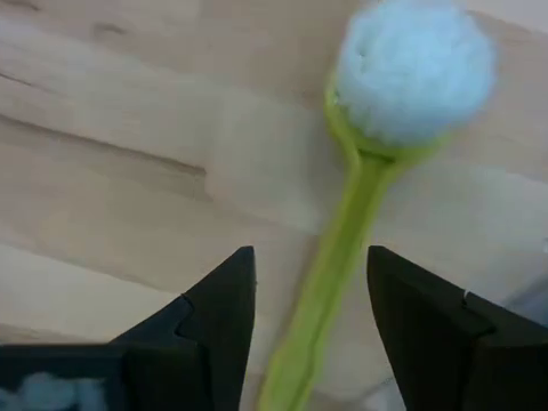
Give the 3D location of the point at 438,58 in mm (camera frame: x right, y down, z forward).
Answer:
(40, -36, 88)

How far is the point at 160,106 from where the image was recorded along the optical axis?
0.13 metres

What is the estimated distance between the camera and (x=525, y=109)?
11.9 cm

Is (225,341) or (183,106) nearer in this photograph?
(225,341)

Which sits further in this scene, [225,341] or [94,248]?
[94,248]

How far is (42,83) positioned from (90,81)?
0.060 feet

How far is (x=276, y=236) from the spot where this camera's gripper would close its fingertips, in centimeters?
3.8

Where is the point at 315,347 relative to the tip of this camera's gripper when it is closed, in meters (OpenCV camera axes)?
(0.004, 0.041, 0.043)

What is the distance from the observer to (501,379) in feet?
0.17

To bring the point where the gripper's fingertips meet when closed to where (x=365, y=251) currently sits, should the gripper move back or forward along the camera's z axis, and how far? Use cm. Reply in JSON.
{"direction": "forward", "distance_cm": 3.3}

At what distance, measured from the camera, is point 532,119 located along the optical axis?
0.12m

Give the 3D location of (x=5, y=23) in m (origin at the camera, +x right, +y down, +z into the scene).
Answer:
(-0.093, -0.063, 0.129)

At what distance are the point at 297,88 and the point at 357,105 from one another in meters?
0.04

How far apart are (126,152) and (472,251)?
13.5 centimetres

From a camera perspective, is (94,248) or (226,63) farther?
(94,248)

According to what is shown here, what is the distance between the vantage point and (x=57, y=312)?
16.9 centimetres

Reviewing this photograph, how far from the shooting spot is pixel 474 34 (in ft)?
0.30

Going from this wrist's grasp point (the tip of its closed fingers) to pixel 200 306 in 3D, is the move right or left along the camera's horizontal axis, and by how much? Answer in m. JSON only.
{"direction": "left", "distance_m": 0.027}

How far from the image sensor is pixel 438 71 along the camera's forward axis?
0.290 ft

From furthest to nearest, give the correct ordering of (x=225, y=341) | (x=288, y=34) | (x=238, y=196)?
(x=238, y=196)
(x=288, y=34)
(x=225, y=341)

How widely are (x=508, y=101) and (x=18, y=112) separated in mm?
174

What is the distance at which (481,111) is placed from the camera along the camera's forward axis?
121mm

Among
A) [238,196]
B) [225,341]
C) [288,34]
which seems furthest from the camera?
[238,196]

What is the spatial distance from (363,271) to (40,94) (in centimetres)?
13.8

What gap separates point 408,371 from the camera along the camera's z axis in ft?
0.26

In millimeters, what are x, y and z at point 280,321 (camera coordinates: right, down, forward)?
(3, 49, 157)

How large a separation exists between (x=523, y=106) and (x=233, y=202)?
105 millimetres
